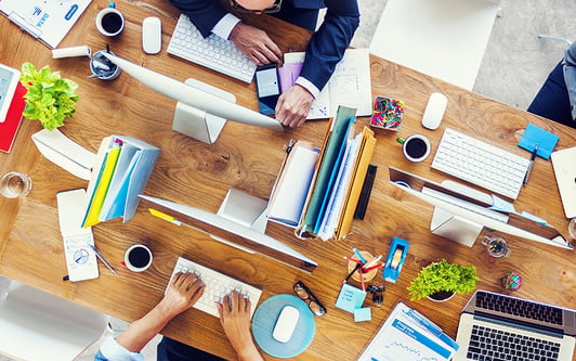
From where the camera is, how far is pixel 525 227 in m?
1.45

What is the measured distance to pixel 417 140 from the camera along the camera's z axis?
5.43 ft

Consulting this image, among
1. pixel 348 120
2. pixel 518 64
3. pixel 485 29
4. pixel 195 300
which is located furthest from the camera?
pixel 518 64

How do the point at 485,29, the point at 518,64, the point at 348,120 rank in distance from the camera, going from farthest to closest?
the point at 518,64 → the point at 485,29 → the point at 348,120

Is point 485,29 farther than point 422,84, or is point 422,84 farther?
point 485,29

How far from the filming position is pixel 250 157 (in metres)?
1.69

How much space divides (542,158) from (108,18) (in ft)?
5.35

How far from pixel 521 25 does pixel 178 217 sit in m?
2.19

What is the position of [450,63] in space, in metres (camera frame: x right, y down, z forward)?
(0.72, -0.52, 2.04)

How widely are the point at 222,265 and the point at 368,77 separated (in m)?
0.85

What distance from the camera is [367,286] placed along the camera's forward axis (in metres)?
1.65

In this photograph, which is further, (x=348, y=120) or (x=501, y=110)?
(x=501, y=110)

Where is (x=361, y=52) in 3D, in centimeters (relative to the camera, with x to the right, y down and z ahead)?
(27, -47, 171)

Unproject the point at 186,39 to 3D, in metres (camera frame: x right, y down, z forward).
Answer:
(-0.36, -0.51, 1.70)

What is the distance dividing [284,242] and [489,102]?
902 mm

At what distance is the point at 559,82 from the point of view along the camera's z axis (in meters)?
1.99

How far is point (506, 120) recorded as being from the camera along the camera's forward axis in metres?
1.67

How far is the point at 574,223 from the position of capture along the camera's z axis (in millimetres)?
1635

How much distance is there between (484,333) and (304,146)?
0.92 m

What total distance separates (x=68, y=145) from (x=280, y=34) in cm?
83

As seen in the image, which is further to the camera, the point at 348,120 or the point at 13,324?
the point at 13,324

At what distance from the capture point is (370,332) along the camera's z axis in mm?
1650

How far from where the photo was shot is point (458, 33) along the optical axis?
6.71ft
